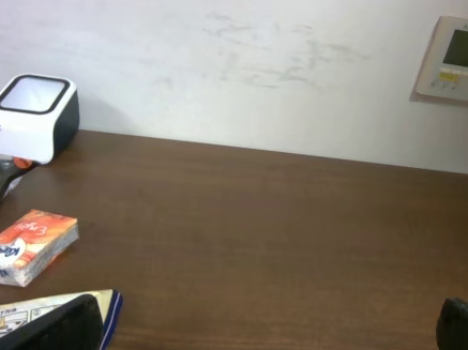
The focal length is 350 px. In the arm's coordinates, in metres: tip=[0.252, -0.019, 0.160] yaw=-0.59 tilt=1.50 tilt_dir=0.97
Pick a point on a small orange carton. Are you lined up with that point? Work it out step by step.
Small orange carton: pixel (8, 262)
Going straight down, the gripper lands: below the image
Gap right in the image ≈ -0.194 m
Gap up in the image ≈ 0.149 m
Image right, in the arm's axes = (cos(yaw), sin(yaw)) = (cos(-0.59), sin(-0.59)) = (0.831, -0.556)
Image up, in the arm's axes = (-sin(yaw), cos(yaw)) = (0.556, 0.831)
Move = gap right × image right + gap up × image up = -0.194 × (0.831, -0.556) + 0.149 × (0.556, 0.831) = (-0.078, 0.232) m
Target = tip + move = (0.252, -0.019) + (-0.078, 0.232) = (0.174, 0.213) m
Distance to move = √((-0.078)² + 0.232²) = 0.245 m
Lined up (within 0.02 m)? 0.245 ≥ 0.02, so no
